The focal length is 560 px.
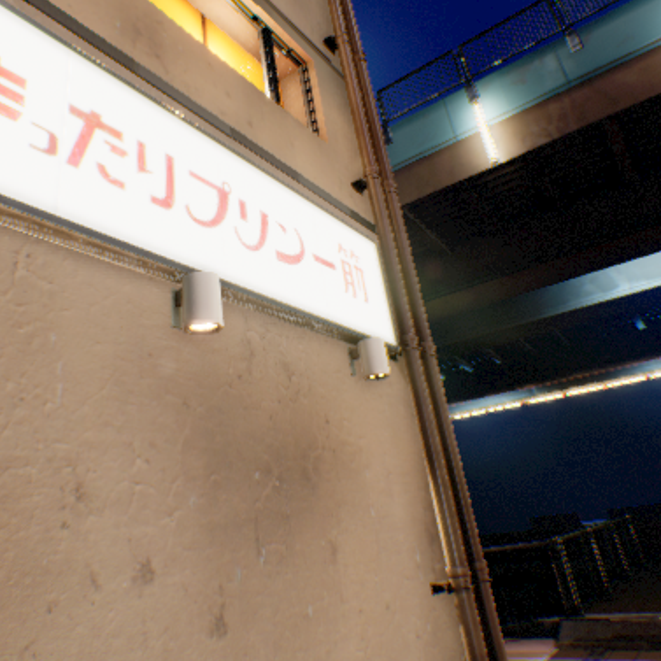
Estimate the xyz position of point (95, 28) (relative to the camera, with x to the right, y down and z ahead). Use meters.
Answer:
(-1.99, -2.55, 4.27)

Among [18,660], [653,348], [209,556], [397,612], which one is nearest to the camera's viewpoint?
[18,660]

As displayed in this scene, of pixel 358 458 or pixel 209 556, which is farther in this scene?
pixel 358 458

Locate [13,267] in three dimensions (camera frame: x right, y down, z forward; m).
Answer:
(-1.90, -0.38, 3.16)

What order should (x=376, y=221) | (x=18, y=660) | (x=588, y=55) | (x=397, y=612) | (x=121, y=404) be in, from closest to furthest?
(x=18, y=660) → (x=121, y=404) → (x=397, y=612) → (x=376, y=221) → (x=588, y=55)

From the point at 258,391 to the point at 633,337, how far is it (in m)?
29.6

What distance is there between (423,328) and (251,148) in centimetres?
337

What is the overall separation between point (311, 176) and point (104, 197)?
3766 millimetres

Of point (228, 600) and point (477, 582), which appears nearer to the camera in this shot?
point (228, 600)

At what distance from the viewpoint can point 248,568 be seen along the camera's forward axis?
4236mm

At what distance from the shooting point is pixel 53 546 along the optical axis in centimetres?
303

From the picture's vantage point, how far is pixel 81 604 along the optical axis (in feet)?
10.2

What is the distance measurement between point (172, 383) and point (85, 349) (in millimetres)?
750

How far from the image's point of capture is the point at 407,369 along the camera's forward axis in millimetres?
7113

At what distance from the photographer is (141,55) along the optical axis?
469cm

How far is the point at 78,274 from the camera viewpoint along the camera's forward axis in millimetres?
3552

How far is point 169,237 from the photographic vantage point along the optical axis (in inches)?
160

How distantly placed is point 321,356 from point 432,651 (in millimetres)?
3036

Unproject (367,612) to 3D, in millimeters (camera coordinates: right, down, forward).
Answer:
(279, 2406, 5361)

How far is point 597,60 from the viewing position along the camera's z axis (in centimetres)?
1278

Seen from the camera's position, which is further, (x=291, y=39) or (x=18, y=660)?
(x=291, y=39)

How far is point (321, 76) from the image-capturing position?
328 inches

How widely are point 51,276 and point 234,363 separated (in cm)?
173
